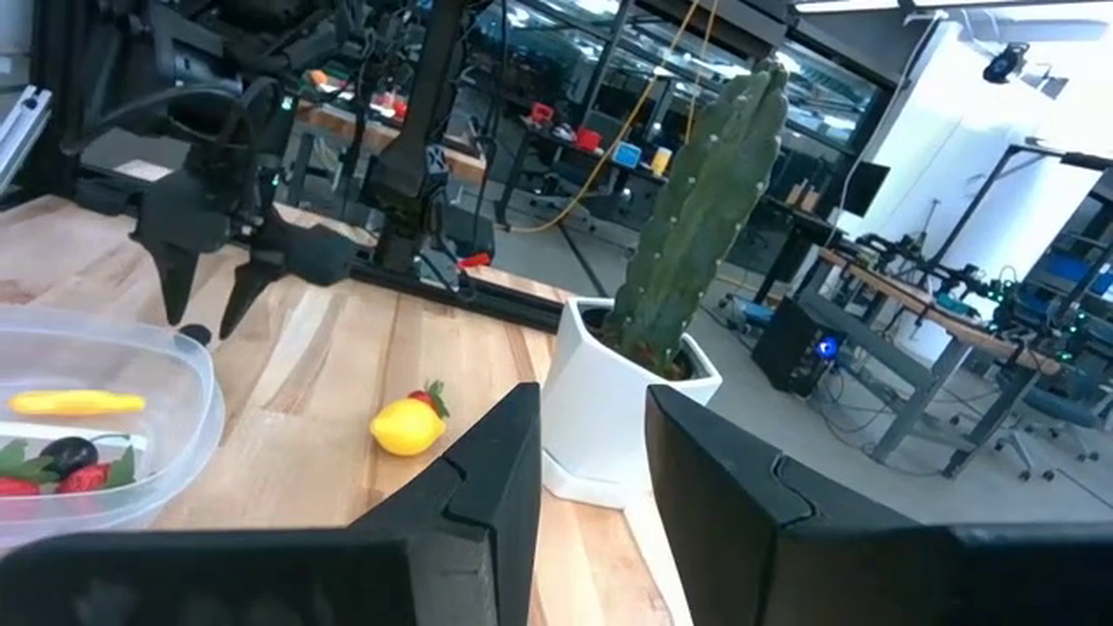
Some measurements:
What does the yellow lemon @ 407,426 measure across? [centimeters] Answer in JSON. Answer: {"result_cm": 4.5}
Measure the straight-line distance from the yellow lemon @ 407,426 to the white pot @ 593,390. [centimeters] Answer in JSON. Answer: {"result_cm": 14.5}
